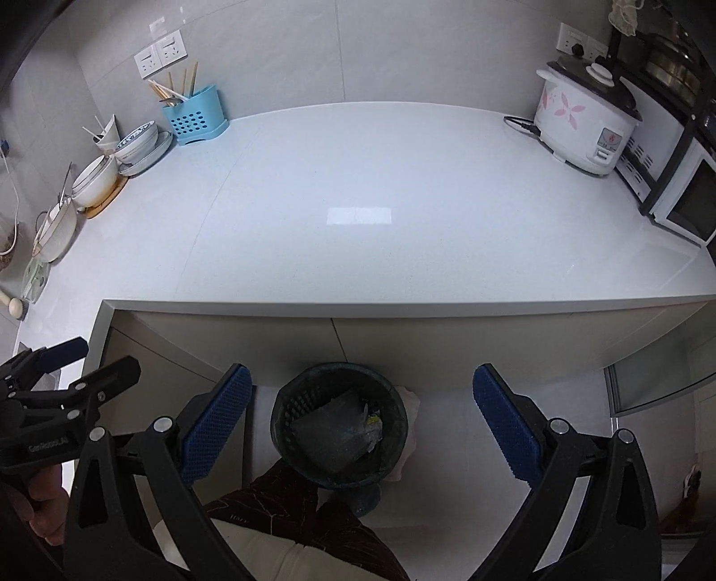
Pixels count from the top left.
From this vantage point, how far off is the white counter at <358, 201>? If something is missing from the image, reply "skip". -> Approximately 37.6 centimetres.
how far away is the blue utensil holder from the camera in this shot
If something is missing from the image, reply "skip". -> Approximately 48.1 centimetres.
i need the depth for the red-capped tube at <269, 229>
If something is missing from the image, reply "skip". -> skip
